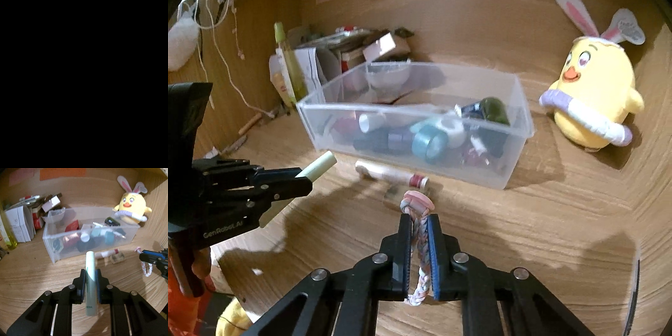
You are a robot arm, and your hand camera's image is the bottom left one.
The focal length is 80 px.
Input: Is the pale green tube at [90, 271] less than 5cm away from where the picture was taken? True or false?
Output: false
Input: does the point at [116, 209] sit closer to the lens than the point at [23, 243] does
True or false?
Output: false
Input: Please tell me whether the point at [105, 207] or the point at [44, 291] is farther from the camera.
Output: The point at [105, 207], it's more distant.
